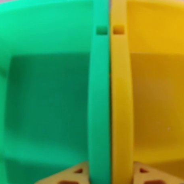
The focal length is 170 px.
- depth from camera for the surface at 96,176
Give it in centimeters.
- 7.1 centimeters
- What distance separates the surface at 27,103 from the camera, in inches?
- 6.4 inches
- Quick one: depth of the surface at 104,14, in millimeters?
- 93 millimeters
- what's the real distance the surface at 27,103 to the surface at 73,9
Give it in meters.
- 0.104 meters
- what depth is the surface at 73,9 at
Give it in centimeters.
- 10.6 centimeters
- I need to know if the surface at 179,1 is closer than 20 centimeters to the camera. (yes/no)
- yes
